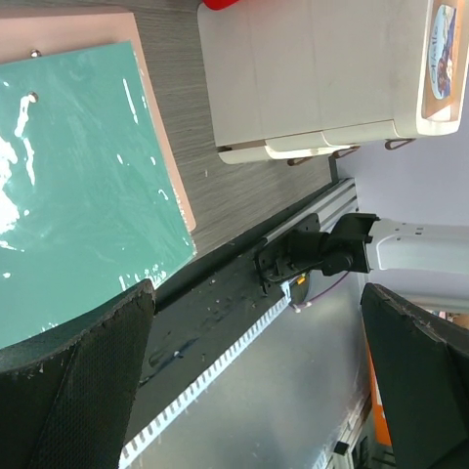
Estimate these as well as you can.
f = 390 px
Question: Which side would I find the glossy green sheet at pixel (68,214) on relative to my fingers, left or right?
A: right
B: left
Answer: B

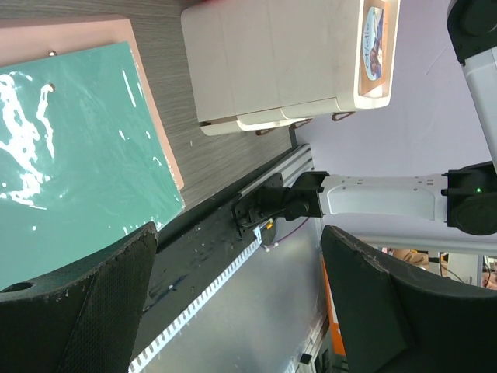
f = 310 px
Question: Which side would I find the glossy green sheet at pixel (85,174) on relative to my fingers, left or right?
A: right
B: left
Answer: B

